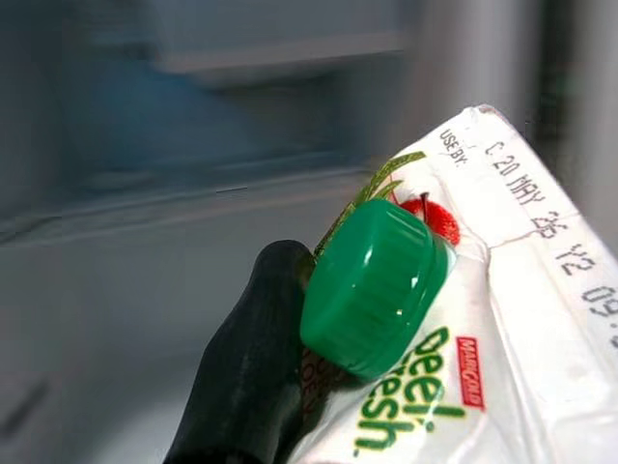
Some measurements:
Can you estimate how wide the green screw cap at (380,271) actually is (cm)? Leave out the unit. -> 2.0
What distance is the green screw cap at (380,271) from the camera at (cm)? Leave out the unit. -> 5.9
